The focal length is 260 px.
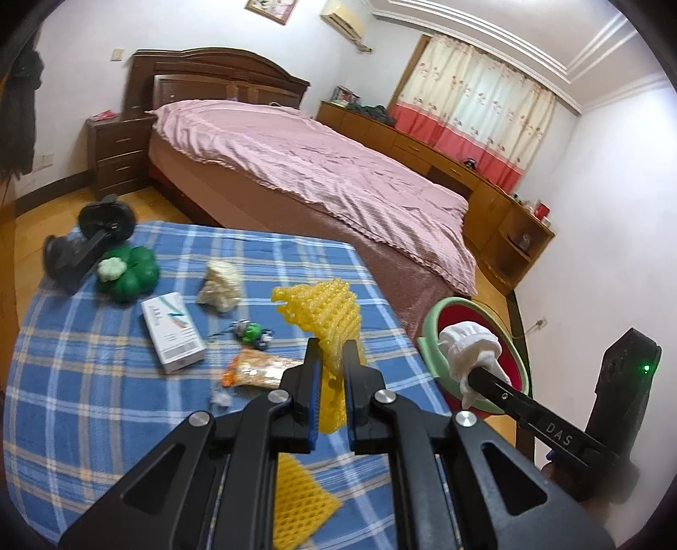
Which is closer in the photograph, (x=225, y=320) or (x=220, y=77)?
(x=225, y=320)

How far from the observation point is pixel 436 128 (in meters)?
2.681

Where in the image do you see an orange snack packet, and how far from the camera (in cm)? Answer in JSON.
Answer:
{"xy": [258, 370], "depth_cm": 24.2}

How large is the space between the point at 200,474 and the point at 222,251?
0.381 m

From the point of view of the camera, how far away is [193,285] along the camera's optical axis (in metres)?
0.310

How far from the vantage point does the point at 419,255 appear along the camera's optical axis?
0.836 m

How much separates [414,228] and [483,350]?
75.4cm

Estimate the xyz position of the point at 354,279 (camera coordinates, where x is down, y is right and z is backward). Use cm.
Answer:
(-0.1, 3.2, -45.4)

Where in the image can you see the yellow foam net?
(326, 313)

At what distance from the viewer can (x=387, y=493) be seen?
193 mm

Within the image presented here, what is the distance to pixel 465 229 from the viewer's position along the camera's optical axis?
2.747m

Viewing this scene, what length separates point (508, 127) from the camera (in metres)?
2.275

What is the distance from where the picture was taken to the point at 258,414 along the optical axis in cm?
6.6

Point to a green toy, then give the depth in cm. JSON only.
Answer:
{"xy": [131, 275], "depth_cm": 24.6}

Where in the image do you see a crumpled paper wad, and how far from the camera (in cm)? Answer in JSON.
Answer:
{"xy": [220, 284], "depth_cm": 28.8}

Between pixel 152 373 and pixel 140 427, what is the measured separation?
61mm

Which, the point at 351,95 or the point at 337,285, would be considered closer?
the point at 337,285

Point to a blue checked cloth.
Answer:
(106, 360)

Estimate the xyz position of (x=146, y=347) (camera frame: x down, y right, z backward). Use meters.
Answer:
(0.073, -0.205, -0.221)

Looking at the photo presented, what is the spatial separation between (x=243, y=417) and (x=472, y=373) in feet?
0.593

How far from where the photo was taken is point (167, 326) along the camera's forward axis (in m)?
0.231

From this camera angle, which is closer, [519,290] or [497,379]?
[497,379]

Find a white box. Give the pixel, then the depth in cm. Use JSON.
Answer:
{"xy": [172, 334], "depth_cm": 22.7}
